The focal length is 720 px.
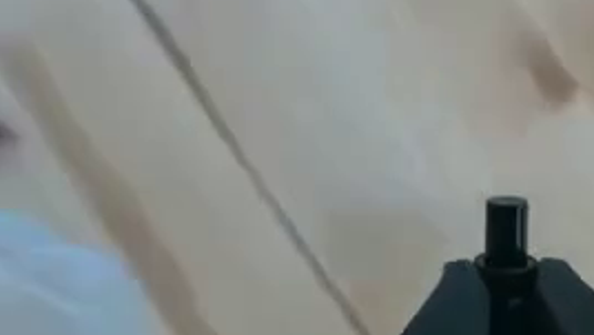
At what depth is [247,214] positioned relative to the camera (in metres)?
0.21

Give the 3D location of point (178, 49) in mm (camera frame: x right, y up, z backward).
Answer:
(-32, 33, -218)

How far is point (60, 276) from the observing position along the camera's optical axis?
0.23 meters

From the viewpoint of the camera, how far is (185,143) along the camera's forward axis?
0.709 ft

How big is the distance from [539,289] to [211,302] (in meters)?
0.14

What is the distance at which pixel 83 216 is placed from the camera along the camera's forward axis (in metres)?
0.23

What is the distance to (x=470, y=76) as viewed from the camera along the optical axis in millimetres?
192

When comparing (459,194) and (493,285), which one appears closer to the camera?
(493,285)

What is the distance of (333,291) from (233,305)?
0.095 feet

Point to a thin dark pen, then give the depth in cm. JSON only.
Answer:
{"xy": [504, 234], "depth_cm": 10.4}

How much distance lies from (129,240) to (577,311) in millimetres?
160

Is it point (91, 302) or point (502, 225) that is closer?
point (502, 225)

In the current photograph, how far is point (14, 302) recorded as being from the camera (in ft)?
0.76

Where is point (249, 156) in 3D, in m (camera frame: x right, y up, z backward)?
(-0.012, 0.003, -0.210)

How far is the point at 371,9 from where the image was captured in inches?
7.90

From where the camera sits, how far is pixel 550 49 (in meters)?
0.18

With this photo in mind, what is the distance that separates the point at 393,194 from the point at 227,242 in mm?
49

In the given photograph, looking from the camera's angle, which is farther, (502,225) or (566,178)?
(566,178)
